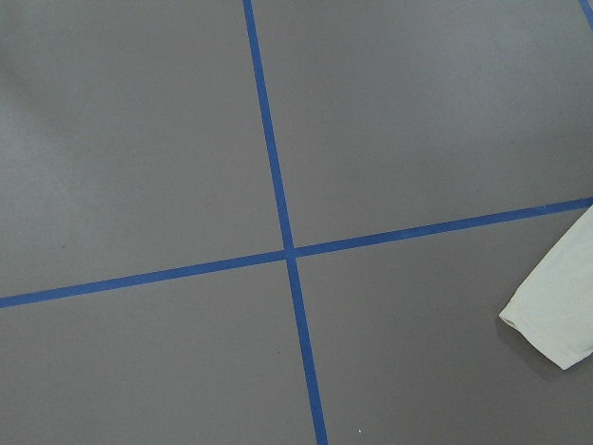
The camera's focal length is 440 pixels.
Let me know whether the surface at (249, 55) is farther from the camera than 1000 millimetres. Return a boolean.
False
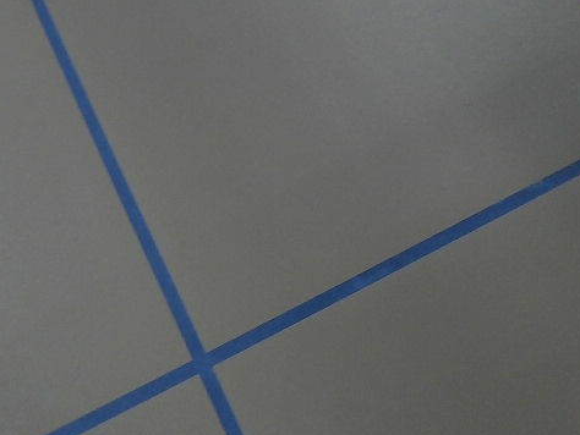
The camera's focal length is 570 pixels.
Let me know whether the surface at (53, 70) is farther from the camera than 800 millimetres. Return a boolean.
False
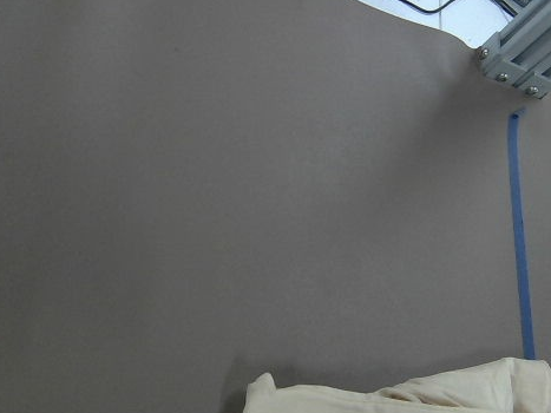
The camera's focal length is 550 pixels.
Let me know whether the surface at (80, 96) is farther from the camera than 720 millimetres. Return a boolean.
False
